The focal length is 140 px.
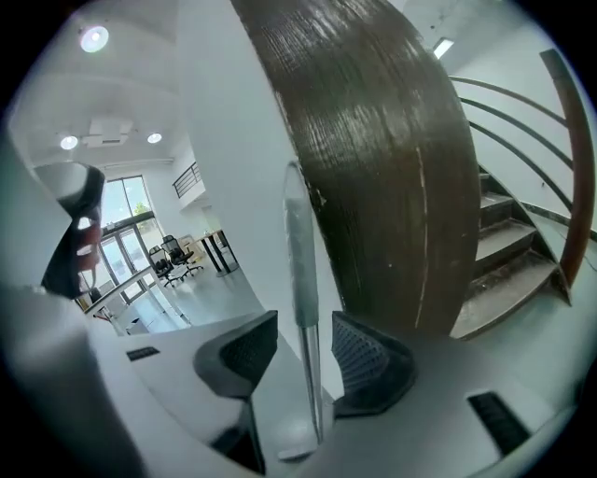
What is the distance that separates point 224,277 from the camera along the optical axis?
7.487 ft

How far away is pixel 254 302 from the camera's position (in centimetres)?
140.4

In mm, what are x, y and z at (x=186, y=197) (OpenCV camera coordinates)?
(-5127, -1969, 5064)

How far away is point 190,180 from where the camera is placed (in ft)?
15.68

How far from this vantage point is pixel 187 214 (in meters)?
5.71

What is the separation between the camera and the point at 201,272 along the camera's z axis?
313.6 cm

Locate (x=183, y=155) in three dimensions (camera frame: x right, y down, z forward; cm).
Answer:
(-516.8, -377.3, 448.7)

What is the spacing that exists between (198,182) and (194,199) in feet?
2.52

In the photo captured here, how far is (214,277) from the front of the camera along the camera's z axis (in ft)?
8.04

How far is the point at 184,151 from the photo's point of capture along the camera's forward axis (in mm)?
4411

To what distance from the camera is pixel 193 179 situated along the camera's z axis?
473.4 cm

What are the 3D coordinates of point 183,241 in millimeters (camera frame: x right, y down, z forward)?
(-5361, -22, 5277)

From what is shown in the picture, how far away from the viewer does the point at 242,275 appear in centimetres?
207.8
